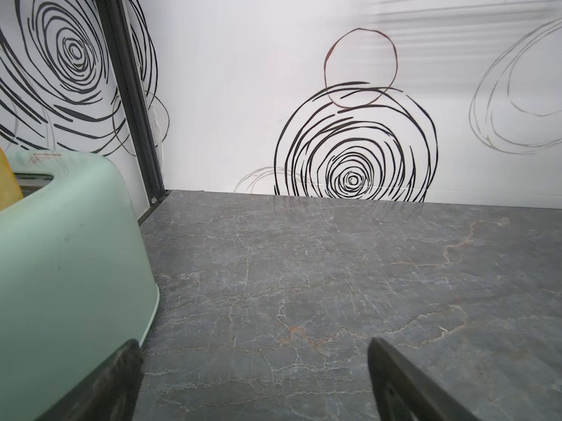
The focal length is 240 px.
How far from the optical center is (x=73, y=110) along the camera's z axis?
12.83 inches

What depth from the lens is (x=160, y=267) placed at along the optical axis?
309mm

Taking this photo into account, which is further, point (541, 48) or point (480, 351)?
point (541, 48)

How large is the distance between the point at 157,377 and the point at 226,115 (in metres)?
0.43

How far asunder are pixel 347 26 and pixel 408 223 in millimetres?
321

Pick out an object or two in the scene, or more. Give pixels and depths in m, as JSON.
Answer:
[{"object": "mint toaster", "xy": [23, 292], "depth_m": 0.105}]

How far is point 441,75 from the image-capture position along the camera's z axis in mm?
442

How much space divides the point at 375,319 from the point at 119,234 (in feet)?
0.85

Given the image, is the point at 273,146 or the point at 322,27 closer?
the point at 322,27

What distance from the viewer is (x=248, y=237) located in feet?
1.23

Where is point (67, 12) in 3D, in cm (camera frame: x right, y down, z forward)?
(-30.3, -26.3, 30.9)

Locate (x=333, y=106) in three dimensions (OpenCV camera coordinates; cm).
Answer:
(9.4, -18.3, 47.1)

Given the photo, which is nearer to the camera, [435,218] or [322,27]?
[322,27]

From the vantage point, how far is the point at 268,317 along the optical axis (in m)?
0.26

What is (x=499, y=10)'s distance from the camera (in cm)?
39.9

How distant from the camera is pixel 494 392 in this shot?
0.721 feet

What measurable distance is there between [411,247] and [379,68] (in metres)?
0.29

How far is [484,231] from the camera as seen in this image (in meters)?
0.42
